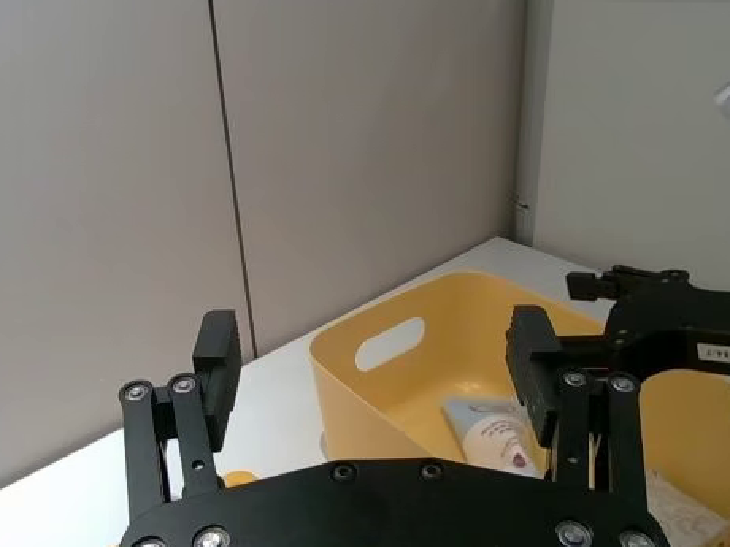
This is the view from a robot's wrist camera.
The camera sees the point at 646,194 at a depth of 77.3 cm.
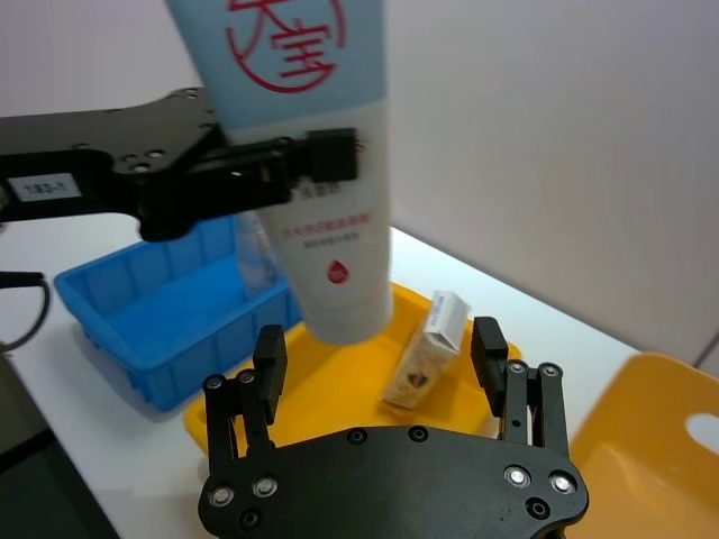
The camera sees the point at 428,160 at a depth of 59.7 cm.
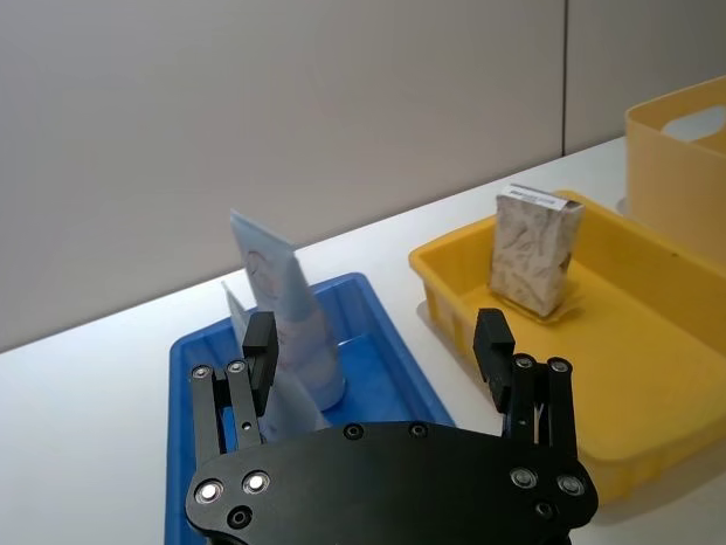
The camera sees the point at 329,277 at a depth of 54.0 cm.
